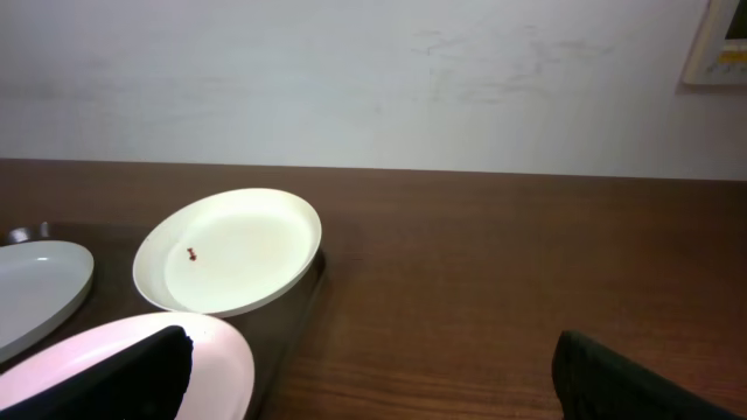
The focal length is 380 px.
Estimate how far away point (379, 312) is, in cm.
34.1
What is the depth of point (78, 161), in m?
0.697
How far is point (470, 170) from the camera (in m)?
0.609
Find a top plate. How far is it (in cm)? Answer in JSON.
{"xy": [227, 254], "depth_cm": 40.8}
